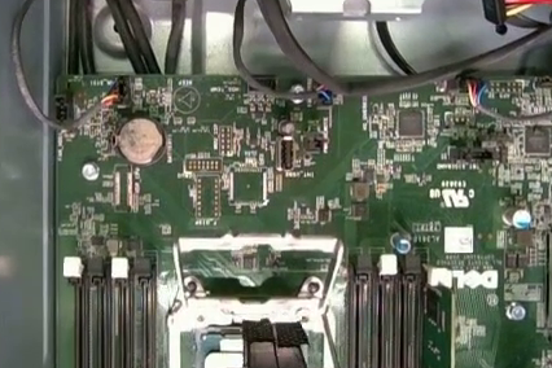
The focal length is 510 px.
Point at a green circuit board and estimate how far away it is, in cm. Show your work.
Pixel: (236, 196)
Edges: (57, 243), (548, 251)
Apparent size = √((548 - 57)² + (251 - 243)²) = 491 px
Actual size ≈ 22.6 cm
Depth = focal length · actual size / apparent size = 510 · 22.6 / 491 = 23.5 cm
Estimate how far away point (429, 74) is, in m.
0.23
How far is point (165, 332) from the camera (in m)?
0.23
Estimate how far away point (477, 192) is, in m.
0.23
